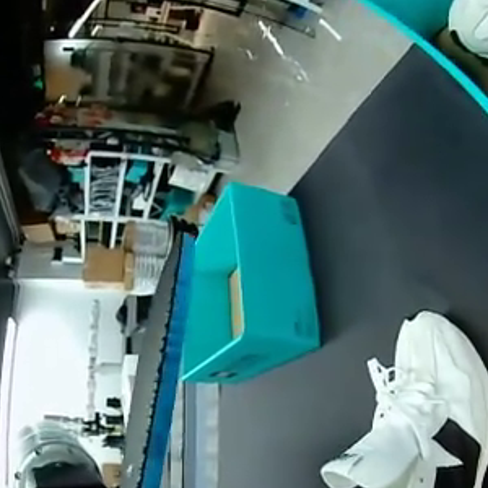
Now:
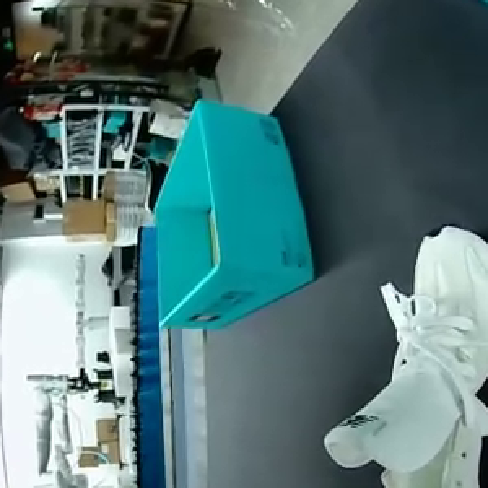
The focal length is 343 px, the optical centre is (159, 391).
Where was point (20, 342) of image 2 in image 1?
[31, 381]
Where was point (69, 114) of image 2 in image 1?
[94, 160]
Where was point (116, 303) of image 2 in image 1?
[128, 350]
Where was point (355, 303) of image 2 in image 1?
[350, 370]
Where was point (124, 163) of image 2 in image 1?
[143, 212]
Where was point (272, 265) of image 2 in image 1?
[286, 335]
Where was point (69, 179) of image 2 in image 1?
[89, 224]
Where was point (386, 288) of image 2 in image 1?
[371, 362]
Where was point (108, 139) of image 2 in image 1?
[129, 187]
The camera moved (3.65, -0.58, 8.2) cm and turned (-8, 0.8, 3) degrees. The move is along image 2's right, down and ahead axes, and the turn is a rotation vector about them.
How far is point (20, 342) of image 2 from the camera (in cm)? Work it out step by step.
Match in image 1: (31, 381)
Lens distortion: too large to triangulate
Depth ≈ 451.2 cm
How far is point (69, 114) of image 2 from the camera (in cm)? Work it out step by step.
Match in image 1: (94, 160)
Lens distortion: too large to triangulate
Depth ≈ 232.6 cm
